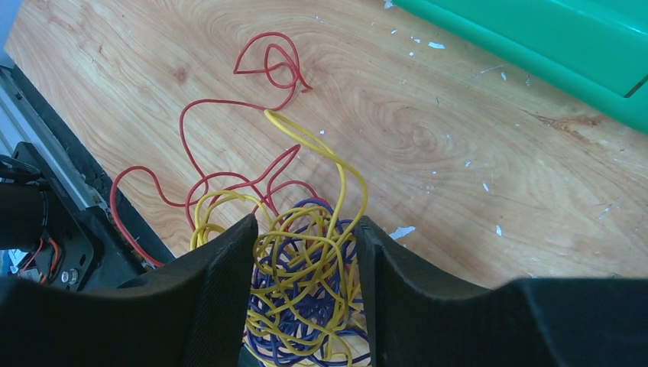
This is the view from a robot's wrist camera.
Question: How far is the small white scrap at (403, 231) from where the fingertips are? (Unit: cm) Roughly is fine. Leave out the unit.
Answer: 6

